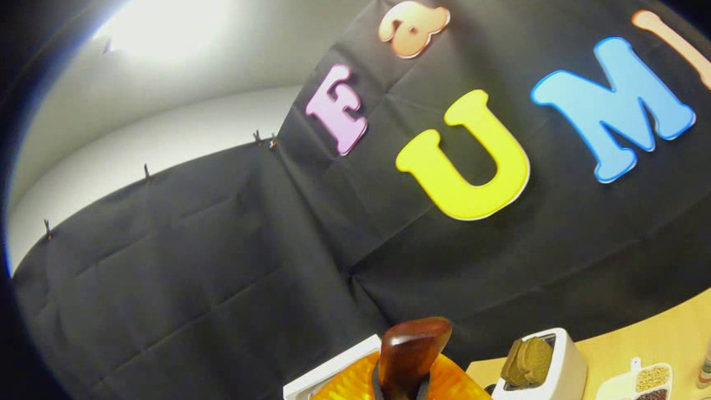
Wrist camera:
Would the spot at (581, 316) be farther from the viewpoint than the spot at (524, 328)?
A) Yes
B) No
B) No
Figure out whether the spot at (262, 260) or the spot at (520, 207) is nearer the camera.
A) the spot at (520, 207)
B) the spot at (262, 260)
A) the spot at (520, 207)
Depth to the spot at (444, 258), please.
A) 30.9 centimetres
B) 72.0 centimetres
C) 47.1 centimetres
B) 72.0 centimetres
How far is the spot at (520, 207) to the spot at (444, 258)?
A) 9.8 centimetres
B) 13.9 centimetres
C) 28.0 centimetres
D) 19.8 centimetres
C) 28.0 centimetres
How far does the spot at (504, 92) lie from the point of view of this shot?
A) 84.0 centimetres
B) 53.0 centimetres
B) 53.0 centimetres
Camera distance of the spot at (248, 276)?
A) 332.1 centimetres
B) 98.2 centimetres
C) 147.4 centimetres
D) 221.2 centimetres
B) 98.2 centimetres
Compute the norm of the vector from the spot at (581, 316) to the spot at (504, 92).
A) 139.8 centimetres
B) 70.4 centimetres
B) 70.4 centimetres
how far is the spot at (248, 276) from the spot at (524, 328) in real life
A) 351.4 centimetres
B) 653.3 centimetres
C) 101.7 centimetres
D) 189.0 centimetres
C) 101.7 centimetres
